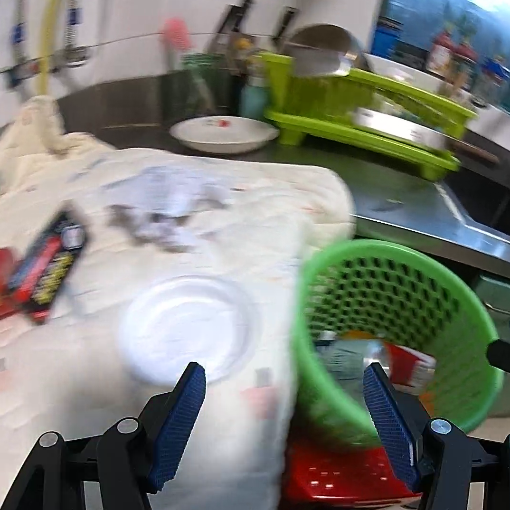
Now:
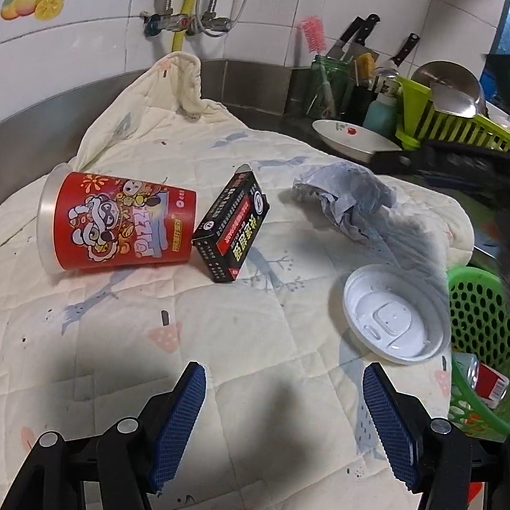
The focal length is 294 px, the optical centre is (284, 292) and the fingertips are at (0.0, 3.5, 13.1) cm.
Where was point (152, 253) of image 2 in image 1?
out of view
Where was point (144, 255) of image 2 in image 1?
out of view
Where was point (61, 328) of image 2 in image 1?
out of view
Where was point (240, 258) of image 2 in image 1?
[45, 299]
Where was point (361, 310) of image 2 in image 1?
[152, 330]
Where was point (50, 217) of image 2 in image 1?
out of view
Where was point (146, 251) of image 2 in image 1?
out of view
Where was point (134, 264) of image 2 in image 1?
out of view
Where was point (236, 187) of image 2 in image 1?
[47, 230]
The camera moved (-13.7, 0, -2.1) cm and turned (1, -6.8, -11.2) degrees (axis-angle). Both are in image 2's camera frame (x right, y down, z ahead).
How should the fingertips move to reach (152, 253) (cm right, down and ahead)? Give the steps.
Same point in image 1: out of view, so can't triangulate
Depth by eye ≈ 19.4 cm
Right of the camera ≈ -9.4 cm
Down from the camera ≈ -2.8 cm
From the fingertips = (right, down, depth) - fingertips = (-9.4, -2.8, 19.4) - (0.0, 3.5, 13.1) = (-9.4, -6.3, 6.3) cm
Would closing now pinch that exact spot? no
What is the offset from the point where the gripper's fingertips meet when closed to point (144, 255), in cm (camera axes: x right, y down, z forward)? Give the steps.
Same point in image 1: out of view, so can't triangulate
Depth by eye ≈ 19.3 cm
Right of the camera ≈ -10.1 cm
Down from the camera ≈ -2.7 cm
From the fingertips = (right, down, depth) - fingertips = (-10.1, -2.7, 19.3) - (0.0, 3.5, 13.1) = (-10.1, -6.2, 6.2) cm
Would closing now pinch that exact spot? no
